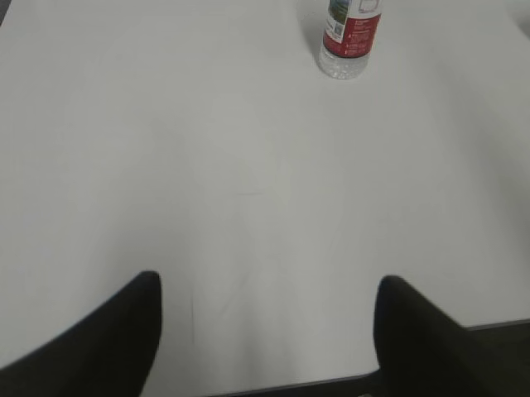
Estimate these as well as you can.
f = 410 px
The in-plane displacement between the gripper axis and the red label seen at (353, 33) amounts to 4 inches right and 3 inches up.
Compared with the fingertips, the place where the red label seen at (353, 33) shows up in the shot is higher.
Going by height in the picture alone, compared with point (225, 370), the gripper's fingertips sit higher.
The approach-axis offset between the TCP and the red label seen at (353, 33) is 15 inches.
